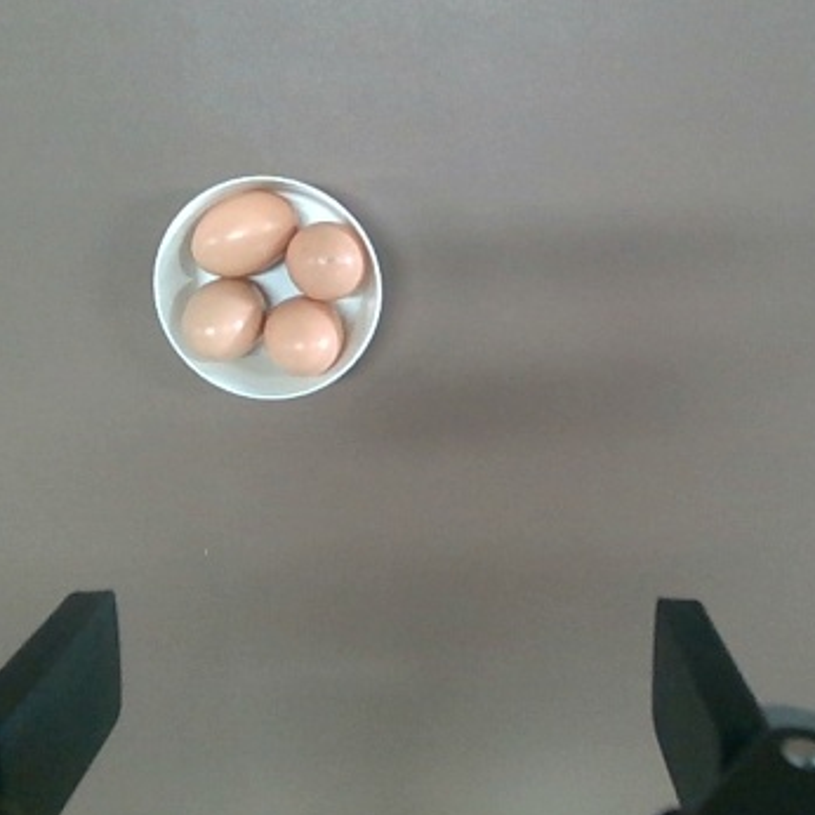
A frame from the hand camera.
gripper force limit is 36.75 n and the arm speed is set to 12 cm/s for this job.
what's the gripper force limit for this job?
36.75 n
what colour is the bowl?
white
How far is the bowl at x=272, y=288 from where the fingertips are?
about 35.4cm
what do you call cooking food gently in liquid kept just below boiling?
simmering
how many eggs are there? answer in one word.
four
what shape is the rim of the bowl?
the rim of the bowl is round, like a circle.
